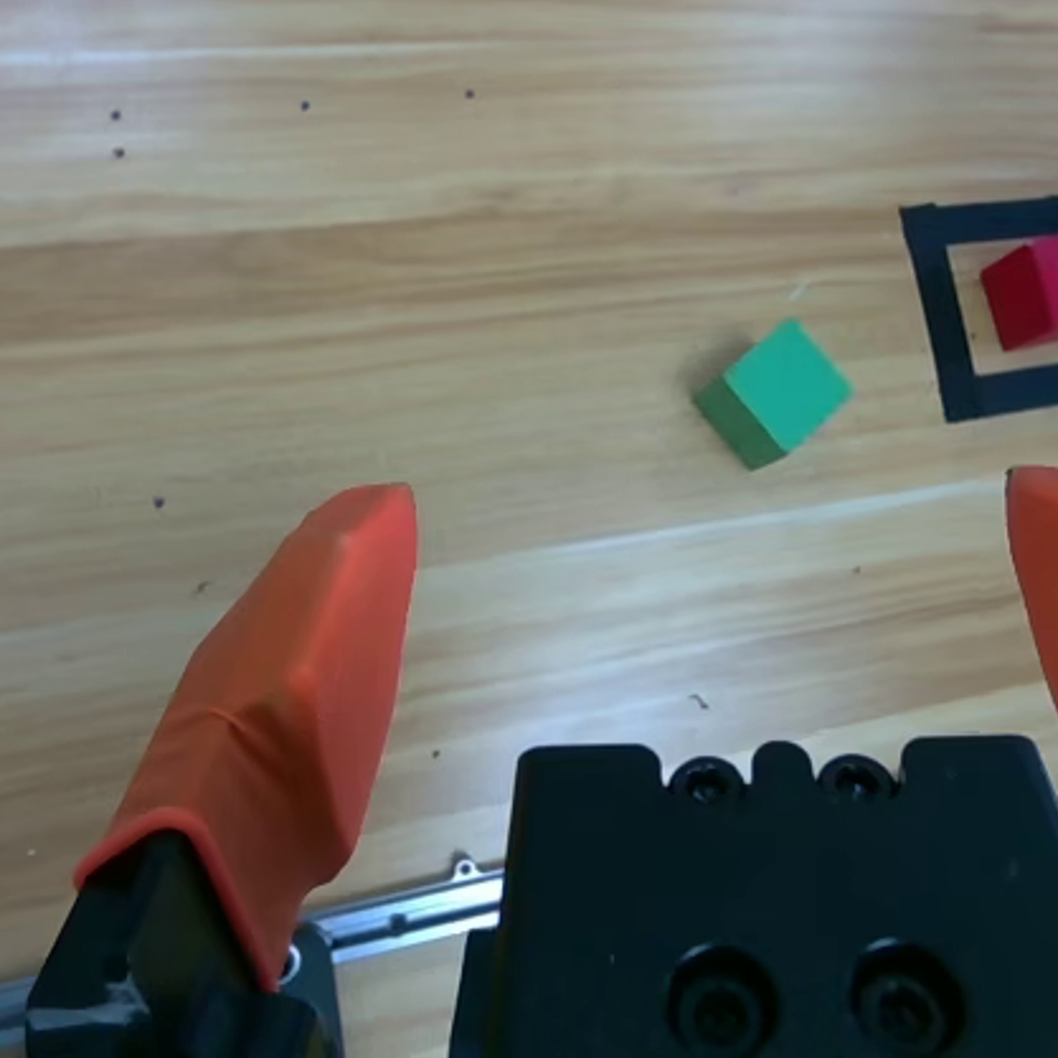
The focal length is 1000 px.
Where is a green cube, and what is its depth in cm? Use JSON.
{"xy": [782, 386], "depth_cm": 38.7}
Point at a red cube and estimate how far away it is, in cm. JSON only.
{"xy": [1051, 290], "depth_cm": 42.5}
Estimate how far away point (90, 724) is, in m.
0.343
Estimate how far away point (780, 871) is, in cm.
6.9
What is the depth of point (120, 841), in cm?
8.1
